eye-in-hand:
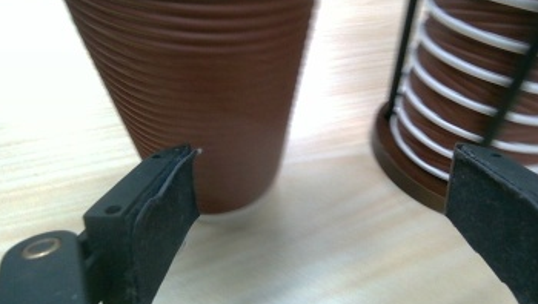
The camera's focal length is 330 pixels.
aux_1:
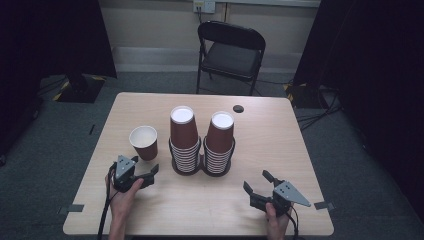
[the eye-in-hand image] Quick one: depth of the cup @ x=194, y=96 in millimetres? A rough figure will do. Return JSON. {"value_mm": 109}
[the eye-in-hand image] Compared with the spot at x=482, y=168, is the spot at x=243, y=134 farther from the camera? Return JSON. {"value": true}
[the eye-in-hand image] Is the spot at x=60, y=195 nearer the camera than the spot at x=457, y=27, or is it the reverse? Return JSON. {"value": "spot at x=457, y=27"}
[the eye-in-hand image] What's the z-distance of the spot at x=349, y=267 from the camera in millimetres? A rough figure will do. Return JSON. {"value_mm": 146}
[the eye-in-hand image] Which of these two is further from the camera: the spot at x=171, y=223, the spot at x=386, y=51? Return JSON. {"value": "spot at x=386, y=51"}
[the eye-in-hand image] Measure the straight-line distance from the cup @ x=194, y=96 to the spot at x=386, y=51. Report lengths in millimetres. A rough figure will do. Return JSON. {"value_mm": 248}
